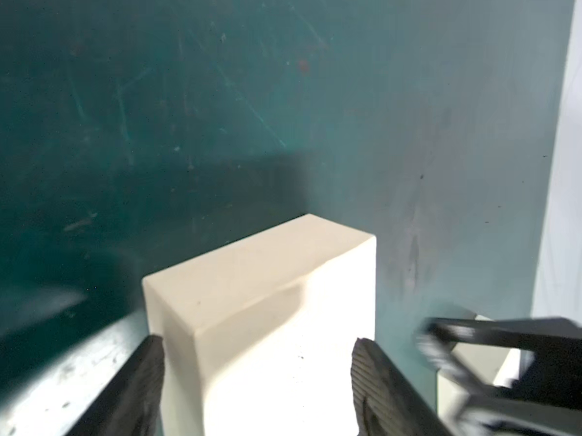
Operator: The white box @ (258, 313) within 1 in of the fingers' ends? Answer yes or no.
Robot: yes
